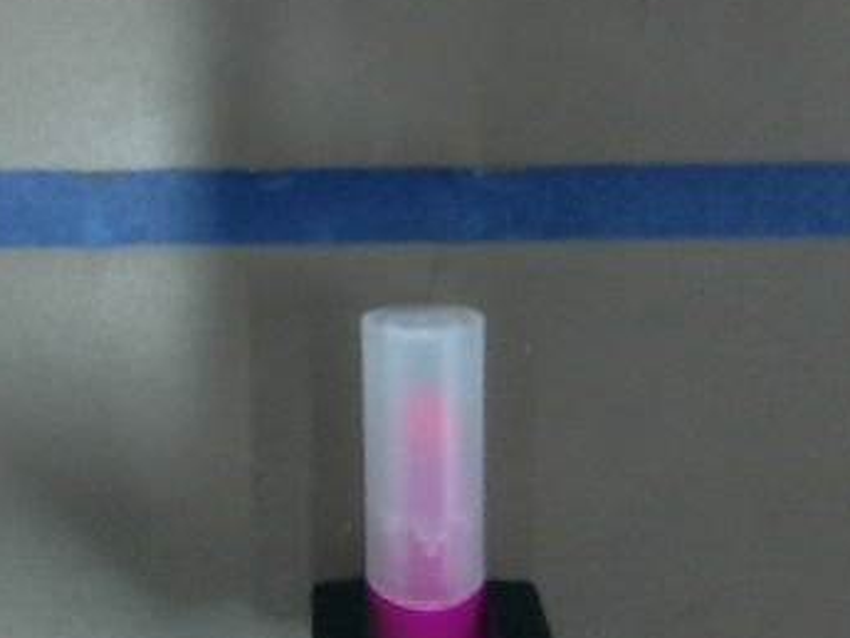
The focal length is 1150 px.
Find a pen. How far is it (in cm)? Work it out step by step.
Pixel: (418, 349)
Edges: (366, 569), (483, 569)
Apparent size = 483 − 366 = 117 px
Real size ≈ 1.5 cm
Depth = focal length × real size ÷ apparent size = 1150 × 1.5 ÷ 117 = 14.7 cm
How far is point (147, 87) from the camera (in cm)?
14.8
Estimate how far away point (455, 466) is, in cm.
14.4
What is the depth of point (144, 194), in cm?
15.0
